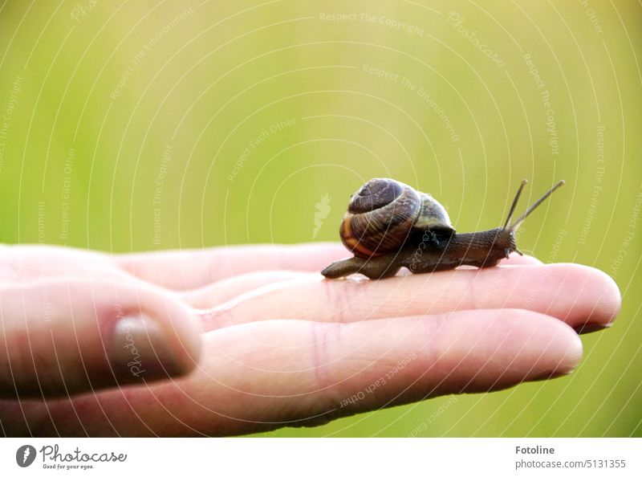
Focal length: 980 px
<question>Report the depth difference of the spiral shell at [389, 218] with respect to the point at [279, 348]. Give it in cm. Answer in a sentence.</question>
<answer>Taking the point at [279, 348] as the reference, the spiral shell at [389, 218] is farther away by 2.4 cm.</answer>
<question>How far from the camera would you say the snail is? Give it in cm. Answer in a sentence.</question>
<answer>The z-distance from the camera to the snail is 17.7 cm.</answer>
<question>Distance between the point at [194, 393] and the spiral shell at [389, 218] please
Give it in cm. Answer in a sentence.</question>
<answer>As the crow flies, the point at [194, 393] to the spiral shell at [389, 218] is 4.9 cm.</answer>
<question>Answer this for the image: the point at [625, 193] closer to the camera than the point at [194, 393]? Reply YES or NO.</question>
<answer>NO.</answer>
<question>Depth reading at the point at [640, 255]? Give it in cm. Tell me briefly.</question>
<answer>The point at [640, 255] sits 18.4 cm from the camera.</answer>
<question>Could you tell me how far apart the point at [279, 348] and the snail at [417, 232] really are? Give it in cm. Answer in a sentence.</question>
<answer>Measured in 3D, the distance from the point at [279, 348] to the snail at [417, 232] is 4.0 cm.</answer>
<question>How far is the point at [625, 193] located from the point at [640, 255]? Give it in cm. Answer in a sentence.</question>
<answer>As the crow flies, the point at [625, 193] to the point at [640, 255] is 1.3 cm.</answer>
